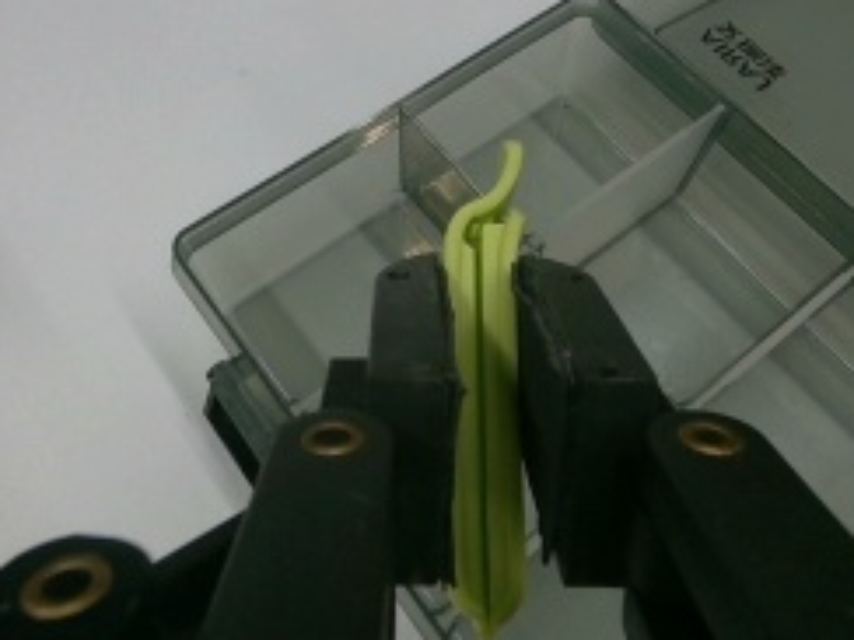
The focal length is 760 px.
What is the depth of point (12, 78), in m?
0.24
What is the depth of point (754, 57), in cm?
22.4
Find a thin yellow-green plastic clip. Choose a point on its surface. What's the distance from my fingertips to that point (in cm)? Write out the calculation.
Where the fingertips would meet: at (475, 319), depth ≈ 11.2 cm
Thin yellow-green plastic clip: at (481, 246), depth ≈ 9.0 cm
Ahead = object depth − fingertip depth = 9.0 − 11.2 = -2.2 cm
Right of the fingertips ≈ -0.1 cm
Down from the fingertips ≈ -1.0 cm
Distance = √(ahead² + right² + down²) = √((-2.2)² + (-0.1)² + (-1.0)²) = 2.4 cm
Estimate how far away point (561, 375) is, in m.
0.07
